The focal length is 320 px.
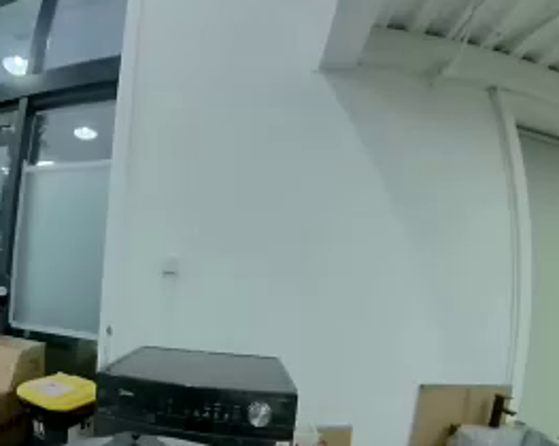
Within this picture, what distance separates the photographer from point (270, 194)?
1.723m

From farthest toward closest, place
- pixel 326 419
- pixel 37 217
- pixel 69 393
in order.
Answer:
1. pixel 37 217
2. pixel 326 419
3. pixel 69 393

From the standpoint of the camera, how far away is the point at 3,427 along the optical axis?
1.006 m

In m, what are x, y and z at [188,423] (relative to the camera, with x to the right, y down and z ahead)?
(-0.214, 0.555, 0.759)

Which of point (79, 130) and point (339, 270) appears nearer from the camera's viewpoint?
point (339, 270)

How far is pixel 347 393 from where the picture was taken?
1575 mm

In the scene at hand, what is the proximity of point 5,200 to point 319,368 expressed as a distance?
2427mm

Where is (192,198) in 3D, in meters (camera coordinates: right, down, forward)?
(-0.445, -0.137, 1.672)

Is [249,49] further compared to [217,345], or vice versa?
[249,49]

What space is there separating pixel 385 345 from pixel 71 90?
267.2 centimetres

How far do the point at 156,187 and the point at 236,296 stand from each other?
0.727 metres

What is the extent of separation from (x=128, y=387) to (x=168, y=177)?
1.191 metres

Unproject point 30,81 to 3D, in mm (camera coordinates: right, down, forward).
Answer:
(-1859, -1275, 2012)

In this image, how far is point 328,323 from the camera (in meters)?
1.627

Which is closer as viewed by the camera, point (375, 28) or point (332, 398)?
point (332, 398)

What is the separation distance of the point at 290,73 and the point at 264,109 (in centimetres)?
28.3

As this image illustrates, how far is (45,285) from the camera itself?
5.856ft

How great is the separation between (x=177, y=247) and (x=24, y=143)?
1654mm

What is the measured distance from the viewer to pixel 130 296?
152.2 centimetres

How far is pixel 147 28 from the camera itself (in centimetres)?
188.5

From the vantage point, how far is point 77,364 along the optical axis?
1.728 m

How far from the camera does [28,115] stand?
2.012 meters

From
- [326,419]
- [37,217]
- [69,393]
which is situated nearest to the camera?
[69,393]
